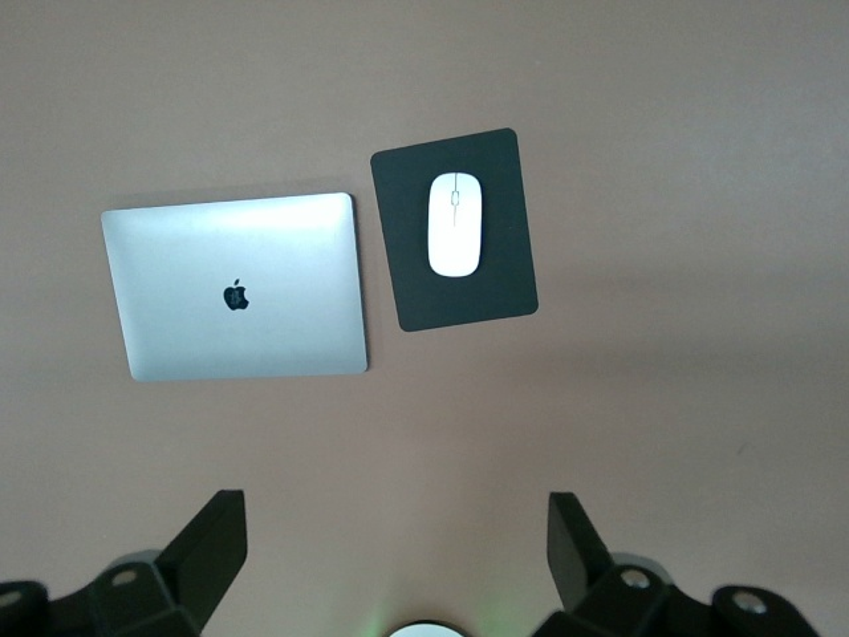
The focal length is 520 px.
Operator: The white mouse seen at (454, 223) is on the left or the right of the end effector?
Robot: The white mouse seen at (454, 223)? right.
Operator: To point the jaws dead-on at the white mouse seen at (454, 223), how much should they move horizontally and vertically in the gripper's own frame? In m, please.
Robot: The gripper should go 0.038 m right and 0.137 m up.
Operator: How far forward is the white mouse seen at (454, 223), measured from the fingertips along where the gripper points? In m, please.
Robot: Roughly 0.414 m ahead of the tips.
